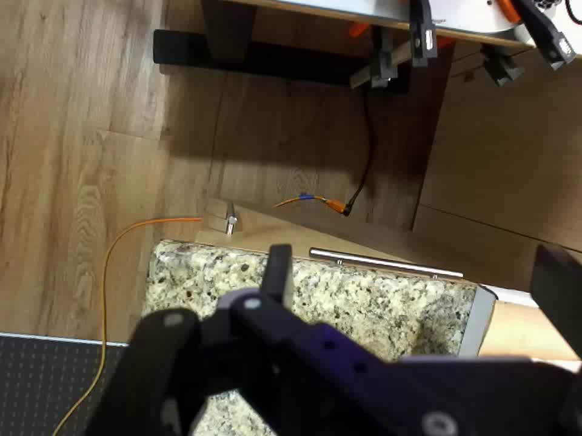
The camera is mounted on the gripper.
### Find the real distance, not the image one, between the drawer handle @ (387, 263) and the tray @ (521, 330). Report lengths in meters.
0.16 m

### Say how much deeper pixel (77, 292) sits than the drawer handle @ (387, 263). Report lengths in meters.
0.77 m

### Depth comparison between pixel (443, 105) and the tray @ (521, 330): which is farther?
Pixel (443, 105)

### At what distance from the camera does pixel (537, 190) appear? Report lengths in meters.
0.78 m

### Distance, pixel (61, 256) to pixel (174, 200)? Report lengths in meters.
0.32 m

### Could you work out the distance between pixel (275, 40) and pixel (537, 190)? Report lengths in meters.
0.80 m

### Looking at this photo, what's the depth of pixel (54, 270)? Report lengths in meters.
1.25 m

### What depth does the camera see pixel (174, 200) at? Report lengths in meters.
1.28 m

